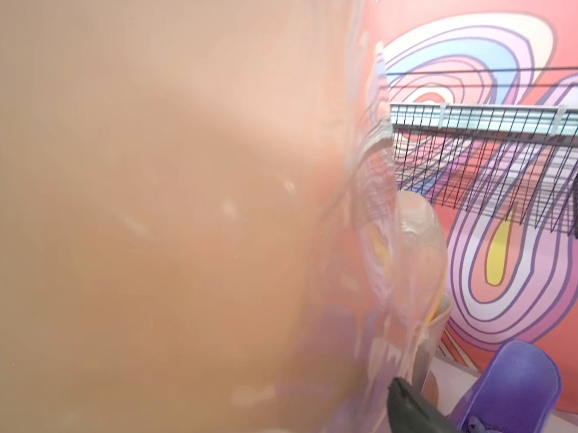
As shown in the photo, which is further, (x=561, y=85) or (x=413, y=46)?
(x=413, y=46)

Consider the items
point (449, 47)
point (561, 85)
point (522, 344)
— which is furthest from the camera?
point (449, 47)

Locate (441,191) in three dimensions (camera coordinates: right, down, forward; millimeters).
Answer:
(278, -42, 564)

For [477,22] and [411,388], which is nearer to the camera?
[411,388]

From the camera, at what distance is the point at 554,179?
47.1cm

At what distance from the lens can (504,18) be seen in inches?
17.69

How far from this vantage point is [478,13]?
0.46m

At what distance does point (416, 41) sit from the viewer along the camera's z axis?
1.692ft

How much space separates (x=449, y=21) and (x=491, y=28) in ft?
0.19

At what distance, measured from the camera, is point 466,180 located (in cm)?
53.7

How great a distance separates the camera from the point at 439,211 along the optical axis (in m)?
0.58

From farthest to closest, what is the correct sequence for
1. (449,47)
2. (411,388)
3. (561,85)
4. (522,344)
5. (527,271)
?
(527,271), (449,47), (561,85), (522,344), (411,388)

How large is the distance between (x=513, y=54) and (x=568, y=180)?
0.19 m

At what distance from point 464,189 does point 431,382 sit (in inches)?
13.61

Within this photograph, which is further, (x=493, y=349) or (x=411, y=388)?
(x=493, y=349)

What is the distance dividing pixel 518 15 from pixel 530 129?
0.15 metres

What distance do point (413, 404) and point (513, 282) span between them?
585 mm

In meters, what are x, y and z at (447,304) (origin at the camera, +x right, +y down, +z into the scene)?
(0.196, 0.104, 0.376)

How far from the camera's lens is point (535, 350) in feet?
1.01

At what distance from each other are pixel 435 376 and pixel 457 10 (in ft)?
1.97

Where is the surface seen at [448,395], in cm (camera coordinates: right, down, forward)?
(29.6, 31.4, 55.5)

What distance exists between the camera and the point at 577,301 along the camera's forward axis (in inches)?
19.71

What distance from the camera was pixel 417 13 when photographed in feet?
1.65
